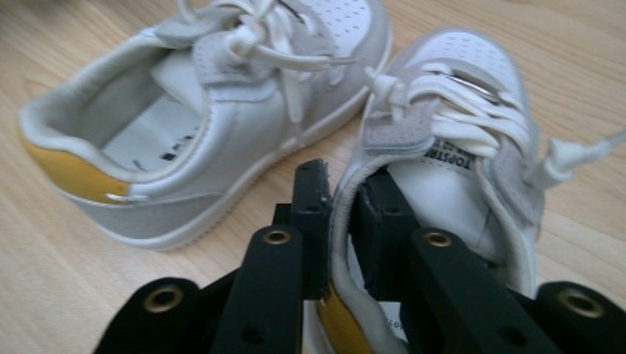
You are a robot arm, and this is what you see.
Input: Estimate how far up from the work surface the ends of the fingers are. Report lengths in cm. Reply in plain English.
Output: The tips are 3.8 cm up.
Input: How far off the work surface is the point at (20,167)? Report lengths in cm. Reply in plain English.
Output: It's 0.0 cm up.
